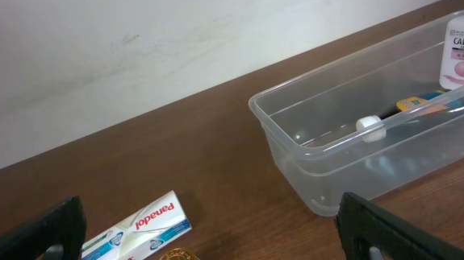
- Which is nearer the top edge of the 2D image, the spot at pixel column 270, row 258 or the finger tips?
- The finger tips.
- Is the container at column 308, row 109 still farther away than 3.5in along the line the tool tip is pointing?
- Yes.
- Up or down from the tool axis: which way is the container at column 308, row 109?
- Down.
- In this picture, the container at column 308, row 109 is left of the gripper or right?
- Right.
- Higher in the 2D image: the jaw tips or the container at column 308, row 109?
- The container at column 308, row 109.
